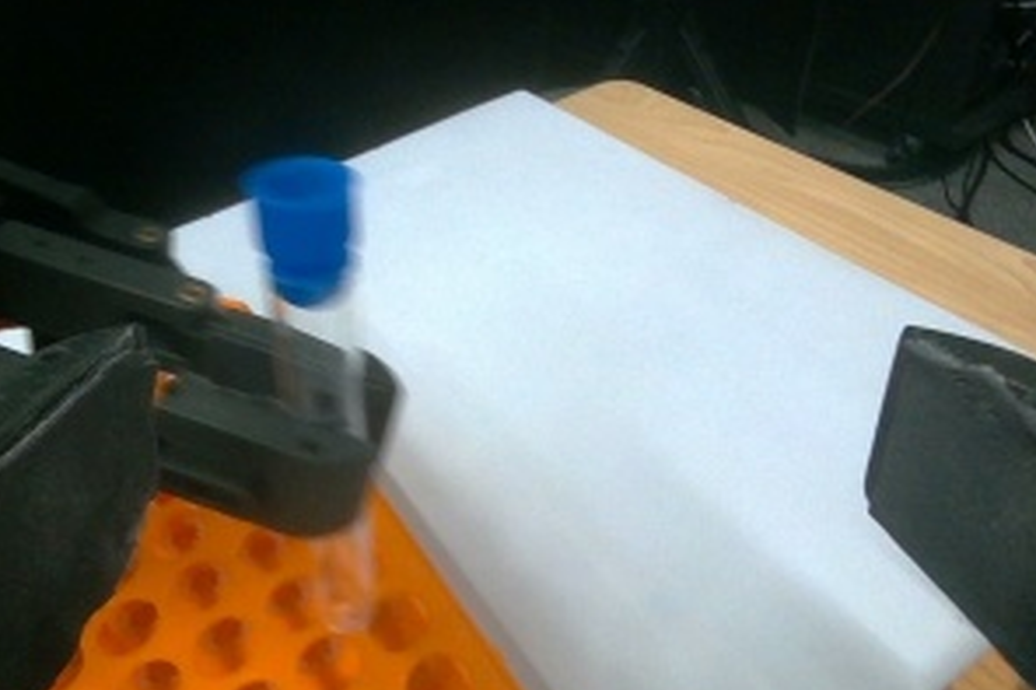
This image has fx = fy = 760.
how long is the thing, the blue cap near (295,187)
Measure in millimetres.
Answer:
21
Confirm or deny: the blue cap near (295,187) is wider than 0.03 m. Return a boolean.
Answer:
False
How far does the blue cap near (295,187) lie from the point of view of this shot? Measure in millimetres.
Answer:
109
